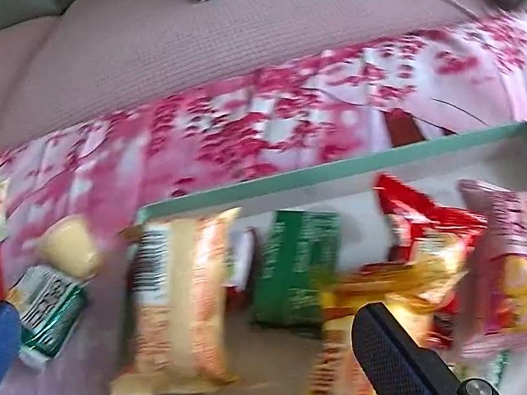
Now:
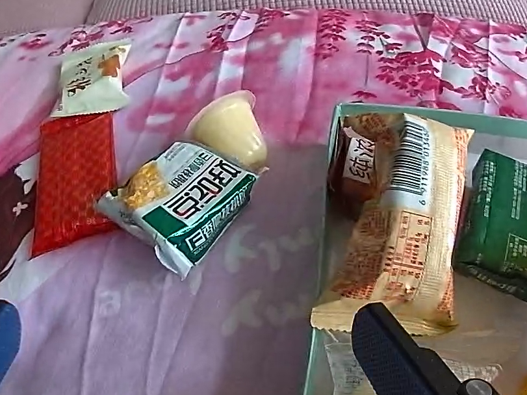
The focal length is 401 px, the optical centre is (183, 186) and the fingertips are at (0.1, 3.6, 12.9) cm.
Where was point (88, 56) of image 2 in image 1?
out of view
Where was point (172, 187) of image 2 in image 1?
[27, 305]
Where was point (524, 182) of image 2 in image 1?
[314, 231]
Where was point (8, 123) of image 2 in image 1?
out of view
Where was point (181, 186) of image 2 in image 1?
[33, 302]
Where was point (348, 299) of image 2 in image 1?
[128, 374]
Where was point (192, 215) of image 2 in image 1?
[39, 324]
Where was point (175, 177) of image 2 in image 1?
[29, 296]
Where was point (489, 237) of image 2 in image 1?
[270, 296]
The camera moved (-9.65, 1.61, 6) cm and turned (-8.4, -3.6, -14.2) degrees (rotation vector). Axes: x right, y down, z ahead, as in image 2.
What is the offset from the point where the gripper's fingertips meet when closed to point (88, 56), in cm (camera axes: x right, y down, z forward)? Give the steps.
Match in image 1: out of view, so can't triangulate
Depth ≈ 32.4 cm
Right of the camera ≈ -8.1 cm
Down from the camera ≈ -11.1 cm
Offset = (right, down, depth) - fingertips = (-8.1, -11.1, 32.4) - (0.1, 3.6, 12.9) = (-8.2, -14.7, 19.5) cm
Is that point where the fingertips would close? no
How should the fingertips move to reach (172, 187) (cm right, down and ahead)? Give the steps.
Match in image 1: (27, 305)
Lens distortion: too large to triangulate
Depth ≈ 20.5 cm
Right of the camera = (x - centre x) × depth / focal length = (172 - 183) × 20.5 / 401 = -0.6 cm
Down from the camera = (y - centre y) × depth / focal length = (187 - 186) × 20.5 / 401 = 0.1 cm
Offset = (right, down, depth) - fingertips = (-0.6, 0.1, 20.5) - (0.1, 3.6, 12.9) = (-0.7, -3.5, 7.6) cm
Is that point where the fingertips would close? no
